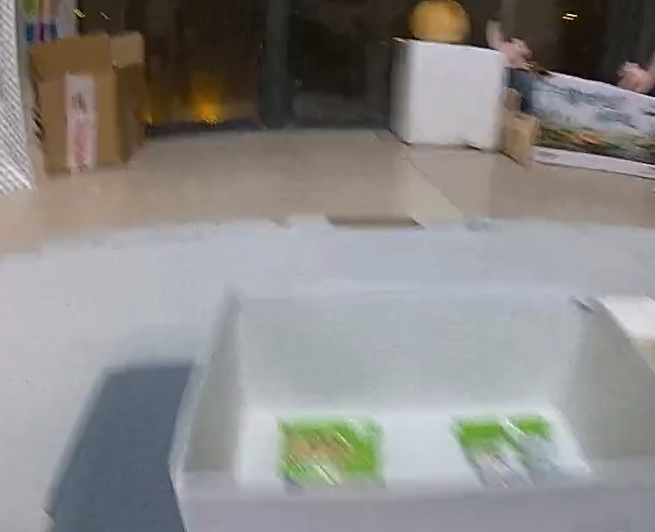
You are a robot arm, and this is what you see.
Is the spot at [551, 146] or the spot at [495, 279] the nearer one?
spot at [495, 279]

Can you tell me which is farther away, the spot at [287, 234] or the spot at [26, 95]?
spot at [26, 95]

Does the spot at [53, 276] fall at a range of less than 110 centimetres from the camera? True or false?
True.

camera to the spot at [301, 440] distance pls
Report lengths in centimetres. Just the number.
39.4

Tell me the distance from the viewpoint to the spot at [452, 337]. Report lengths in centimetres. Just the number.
41.9

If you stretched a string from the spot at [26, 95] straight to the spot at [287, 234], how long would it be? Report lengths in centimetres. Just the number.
49.6

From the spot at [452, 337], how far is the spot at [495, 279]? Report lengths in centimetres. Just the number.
17.2

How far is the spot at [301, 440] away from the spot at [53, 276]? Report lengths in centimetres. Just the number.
30.8

